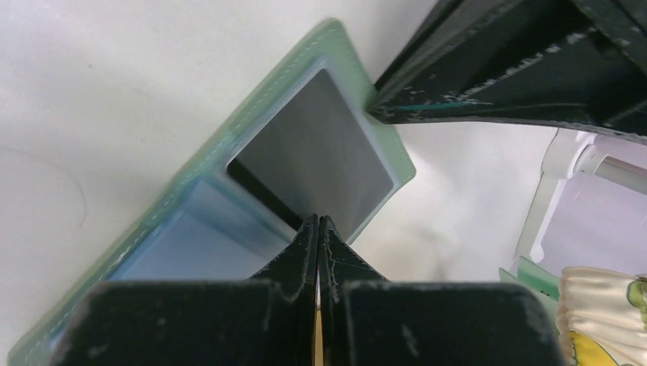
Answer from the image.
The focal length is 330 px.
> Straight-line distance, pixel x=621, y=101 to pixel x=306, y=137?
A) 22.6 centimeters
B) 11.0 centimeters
B
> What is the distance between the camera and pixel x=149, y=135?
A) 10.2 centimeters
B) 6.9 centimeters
A
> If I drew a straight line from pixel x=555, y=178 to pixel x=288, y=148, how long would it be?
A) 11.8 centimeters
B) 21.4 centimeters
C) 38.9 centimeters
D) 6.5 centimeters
C
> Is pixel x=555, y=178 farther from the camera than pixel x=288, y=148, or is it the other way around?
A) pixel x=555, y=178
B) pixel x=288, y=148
A
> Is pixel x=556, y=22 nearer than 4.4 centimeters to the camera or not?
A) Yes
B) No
B
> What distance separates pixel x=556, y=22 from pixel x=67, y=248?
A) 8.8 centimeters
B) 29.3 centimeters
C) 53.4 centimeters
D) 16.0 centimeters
D
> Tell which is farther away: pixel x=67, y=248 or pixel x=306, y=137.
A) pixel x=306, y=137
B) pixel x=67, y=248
A
